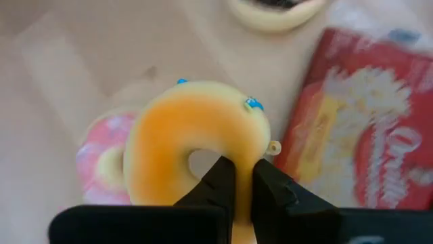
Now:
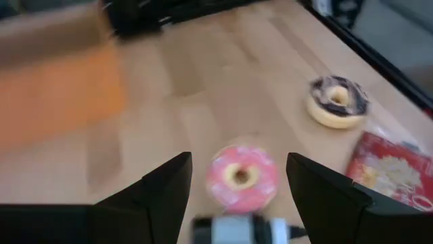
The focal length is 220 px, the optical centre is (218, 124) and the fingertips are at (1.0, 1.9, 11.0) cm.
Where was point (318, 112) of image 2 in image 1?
[247, 12]
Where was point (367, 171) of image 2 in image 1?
[323, 106]
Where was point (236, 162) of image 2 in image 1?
[111, 146]
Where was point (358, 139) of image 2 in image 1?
[316, 45]
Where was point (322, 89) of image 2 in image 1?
out of view
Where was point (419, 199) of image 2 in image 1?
[399, 136]
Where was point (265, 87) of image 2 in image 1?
out of view
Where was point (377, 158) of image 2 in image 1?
[343, 79]
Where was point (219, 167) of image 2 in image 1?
[88, 160]
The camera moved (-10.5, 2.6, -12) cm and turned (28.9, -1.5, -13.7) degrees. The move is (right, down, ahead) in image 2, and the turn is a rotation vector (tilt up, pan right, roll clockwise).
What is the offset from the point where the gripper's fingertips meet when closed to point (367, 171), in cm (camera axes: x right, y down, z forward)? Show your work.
Match in image 1: (323, 106)
Lens distortion: small
Corrected for the turn = (323, 106) rotated by (-28.9, 1.5, 13.7) degrees = (331, 254)
Parallax in y = 254 − 171 = 83 px
Pixels from centre = 254 − 124 = 130 px
Depth = (focal length × move down − pixels from centre × move ahead) ÷ parallax = (220 × 2.6 − 130 × (-12)) ÷ 83 = (572 − (-1560)) ÷ 83 = 2132 ÷ 83 = 25.7 cm
Right of the camera ≈ 17.7 cm
Down from the camera ≈ 5.6 cm
Offset = (right, down, depth) − fingertips = (17.7, 5.6, 25.7) − (1.0, 1.9, 11.0) = (16.7, 3.7, 14.7) cm
Would closing now pinch that exact spot? no
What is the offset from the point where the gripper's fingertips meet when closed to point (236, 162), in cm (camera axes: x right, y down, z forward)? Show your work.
Match in image 1: (111, 146)
Lens distortion: small
Corrected for the turn = (111, 146) rotated by (-28.9, 1.5, 13.7) degrees = (84, 240)
Parallax in x = 84 − 236 = -152 px
Pixels from centre = 84 − 218 = -134 px
Depth = (focal length × move right − pixels from centre × move ahead) ÷ parallax = (220 × (-10.5) − (-134) × (-12)) ÷ (-152) = (-2310 − 1608) ÷ (-152) = -3918 ÷ (-152) = 25.8 cm
Right of the camera = (x − centre x) × depth ÷ focal length = (236 − 218) × 25.8 ÷ 220 = 2.1 cm
Down from the camera = (y − centre y) × depth ÷ focal length = (162 − 124) × 25.8 ÷ 220 = 4.5 cm
Offset = (right, down, depth) − fingertips = (2.1, 4.5, 25.8) − (1.0, 1.9, 11.0) = (1.1, 2.6, 14.8) cm
Would closing now pinch that exact spot? no
